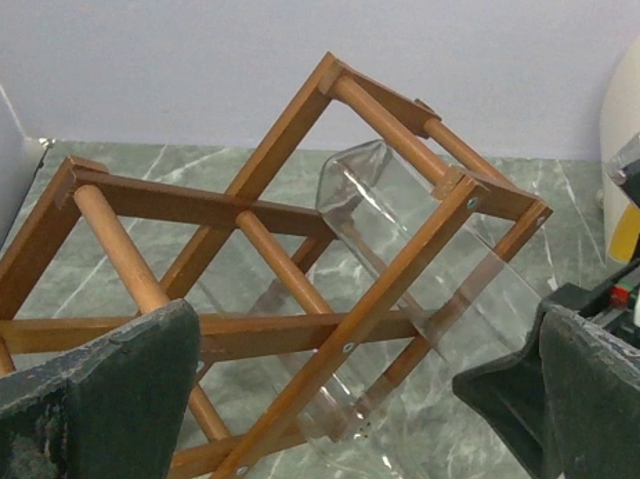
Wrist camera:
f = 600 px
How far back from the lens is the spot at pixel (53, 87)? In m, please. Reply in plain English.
Relative to the camera, the spot at pixel (53, 87) sits at a depth of 0.628 m.
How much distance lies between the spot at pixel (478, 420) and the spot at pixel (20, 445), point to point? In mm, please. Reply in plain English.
Between the spot at pixel (478, 420) and the spot at pixel (20, 445), the distance is 424 mm.
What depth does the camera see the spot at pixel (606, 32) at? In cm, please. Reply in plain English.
From where the picture was taken, the spot at pixel (606, 32) is about 51.4 cm away.
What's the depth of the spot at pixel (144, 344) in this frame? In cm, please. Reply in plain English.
The spot at pixel (144, 344) is at a depth of 11.9 cm.
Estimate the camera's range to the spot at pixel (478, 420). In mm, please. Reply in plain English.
The spot at pixel (478, 420) is at a depth of 455 mm.
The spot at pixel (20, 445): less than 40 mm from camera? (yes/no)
No.
